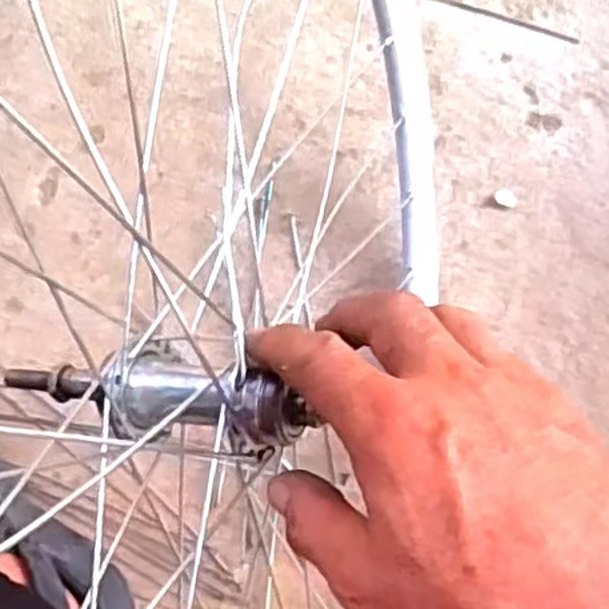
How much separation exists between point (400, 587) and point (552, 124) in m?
0.462

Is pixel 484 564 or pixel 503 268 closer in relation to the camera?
pixel 484 564

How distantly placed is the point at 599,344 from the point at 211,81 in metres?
0.352

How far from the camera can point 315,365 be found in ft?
0.928

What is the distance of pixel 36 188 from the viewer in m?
0.688

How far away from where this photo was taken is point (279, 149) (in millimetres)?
648

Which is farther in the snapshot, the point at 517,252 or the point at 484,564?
the point at 517,252

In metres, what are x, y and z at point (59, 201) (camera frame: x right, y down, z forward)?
(-0.196, -0.082, 0.688)

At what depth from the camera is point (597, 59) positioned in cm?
62.6

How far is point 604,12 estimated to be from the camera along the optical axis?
62.9cm

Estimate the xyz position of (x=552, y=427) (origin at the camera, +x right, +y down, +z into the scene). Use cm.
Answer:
(7.7, 3.8, 26.3)

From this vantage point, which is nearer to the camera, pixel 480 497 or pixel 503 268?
pixel 480 497

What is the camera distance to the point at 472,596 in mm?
230

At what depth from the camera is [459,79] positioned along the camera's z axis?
0.638m

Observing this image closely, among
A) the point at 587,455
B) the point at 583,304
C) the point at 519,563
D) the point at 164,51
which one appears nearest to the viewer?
the point at 519,563

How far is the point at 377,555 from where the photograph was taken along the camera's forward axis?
0.250 m

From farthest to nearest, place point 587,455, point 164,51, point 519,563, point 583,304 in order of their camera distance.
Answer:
point 164,51, point 583,304, point 587,455, point 519,563

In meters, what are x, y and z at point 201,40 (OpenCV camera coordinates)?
(-0.079, -0.203, 0.663)

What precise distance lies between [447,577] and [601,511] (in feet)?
0.158

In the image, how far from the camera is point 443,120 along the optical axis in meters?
0.638

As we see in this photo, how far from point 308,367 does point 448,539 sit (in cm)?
7.7

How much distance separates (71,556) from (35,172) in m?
0.301

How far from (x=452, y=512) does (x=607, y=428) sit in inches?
15.82
